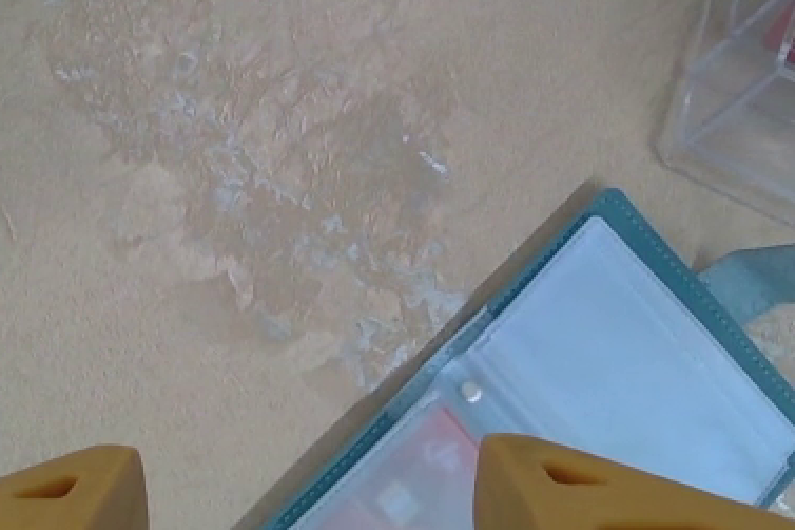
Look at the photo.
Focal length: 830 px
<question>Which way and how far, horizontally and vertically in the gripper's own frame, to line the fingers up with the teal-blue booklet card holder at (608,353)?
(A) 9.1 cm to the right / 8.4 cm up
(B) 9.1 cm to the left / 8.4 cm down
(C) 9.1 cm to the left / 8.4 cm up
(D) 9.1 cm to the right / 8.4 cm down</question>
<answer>D</answer>
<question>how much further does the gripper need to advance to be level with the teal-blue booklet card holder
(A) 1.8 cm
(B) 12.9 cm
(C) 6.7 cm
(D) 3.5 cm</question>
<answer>B</answer>
